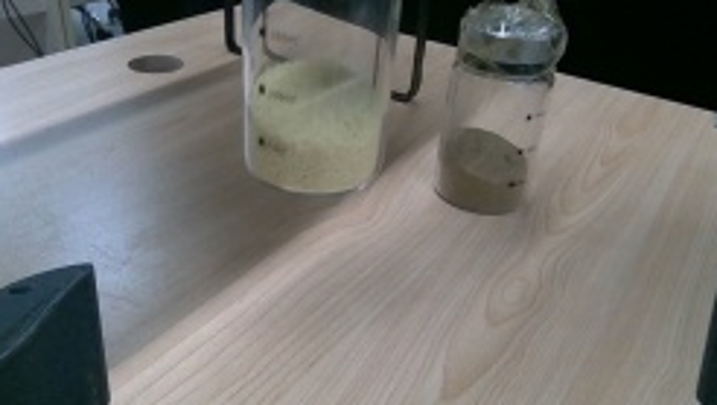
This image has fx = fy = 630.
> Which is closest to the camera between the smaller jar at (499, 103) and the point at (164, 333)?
point at (164, 333)
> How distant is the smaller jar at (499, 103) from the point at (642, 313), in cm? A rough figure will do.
18
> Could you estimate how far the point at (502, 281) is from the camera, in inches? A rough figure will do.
17
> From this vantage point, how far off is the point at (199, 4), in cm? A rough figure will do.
157
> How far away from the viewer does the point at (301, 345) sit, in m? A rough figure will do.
0.36
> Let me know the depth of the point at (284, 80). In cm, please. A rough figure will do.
33
